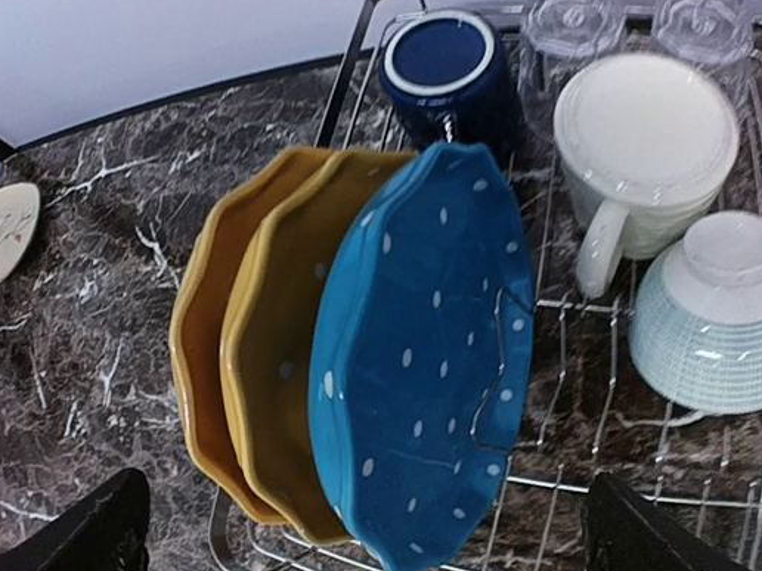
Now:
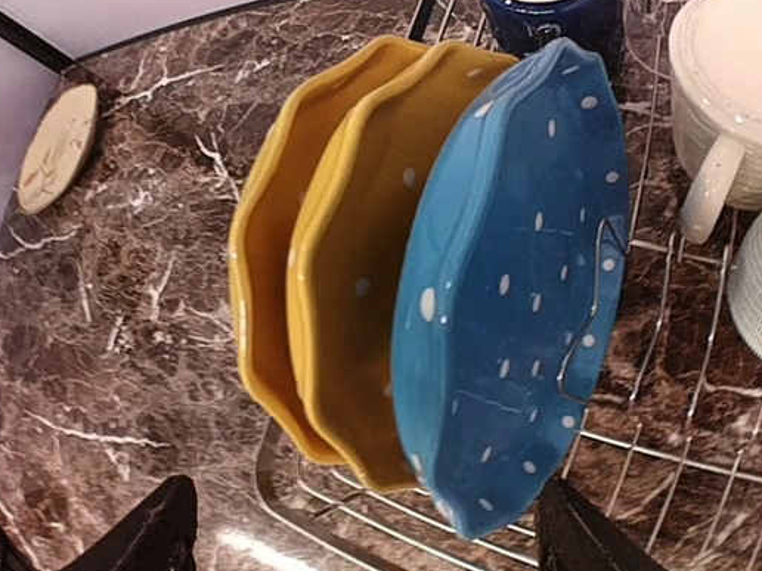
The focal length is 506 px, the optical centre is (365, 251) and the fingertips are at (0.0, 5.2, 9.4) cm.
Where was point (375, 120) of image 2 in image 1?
[285, 227]
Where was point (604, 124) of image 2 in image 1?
[497, 202]
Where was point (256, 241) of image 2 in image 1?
[191, 335]
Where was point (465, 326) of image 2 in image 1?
[368, 398]
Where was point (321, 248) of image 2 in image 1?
[244, 341]
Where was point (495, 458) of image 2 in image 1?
[421, 507]
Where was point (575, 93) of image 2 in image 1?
[463, 181]
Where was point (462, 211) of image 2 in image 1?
[351, 307]
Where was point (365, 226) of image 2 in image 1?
[284, 316]
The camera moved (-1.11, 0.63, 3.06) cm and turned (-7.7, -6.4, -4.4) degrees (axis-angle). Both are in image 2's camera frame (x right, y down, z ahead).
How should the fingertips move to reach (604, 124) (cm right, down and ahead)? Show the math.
Match in image 1: (497, 202)
Lens distortion: too large to triangulate
Estimated depth ≈ 20.3 cm
Right of the camera ≈ 10.6 cm
Down from the camera ≈ -5.7 cm
From the fingertips = (right, down, depth) - fingertips = (10.6, -5.7, 20.3) - (0.0, 5.2, 9.4) = (10.6, -10.9, 10.9) cm
Between the fingers? no
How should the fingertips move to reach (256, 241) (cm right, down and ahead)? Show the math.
Match in image 1: (191, 335)
Lens distortion: too large to triangulate
Estimated depth ≈ 15.8 cm
Right of the camera = (x - centre x) · depth / focal length = (256 - 365) · 15.8 / 506 = -3.4 cm
Down from the camera = (y - centre y) · depth / focal length = (241 - 251) · 15.8 / 506 = -0.3 cm
From the fingertips = (right, down, depth) - fingertips = (-3.4, -0.3, 15.8) - (0.0, 5.2, 9.4) = (-3.4, -5.5, 6.4) cm
Between the fingers? no
